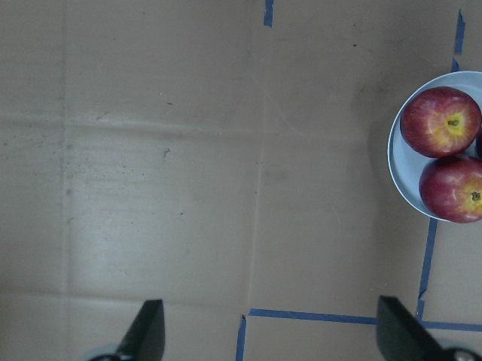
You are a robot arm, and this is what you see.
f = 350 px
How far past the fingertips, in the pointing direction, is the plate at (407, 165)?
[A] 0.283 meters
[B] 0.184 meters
A
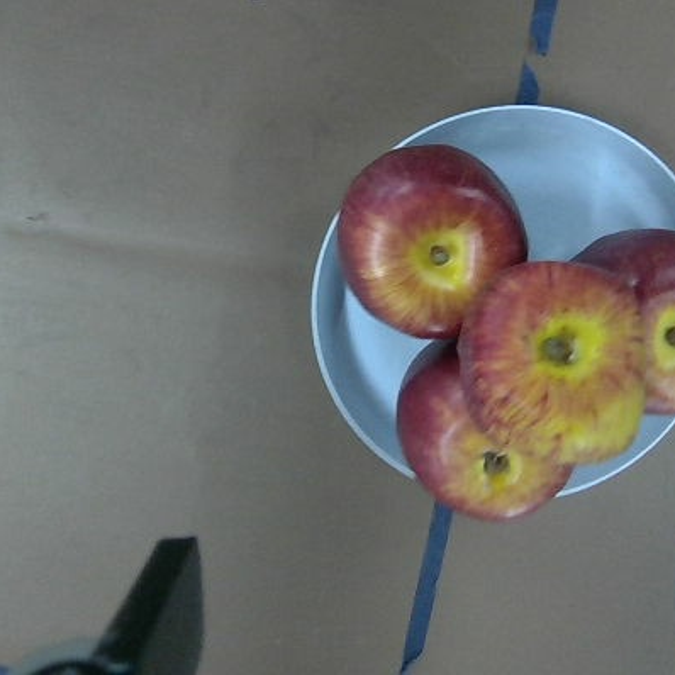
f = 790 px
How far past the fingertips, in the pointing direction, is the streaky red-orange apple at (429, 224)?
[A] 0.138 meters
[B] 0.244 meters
A
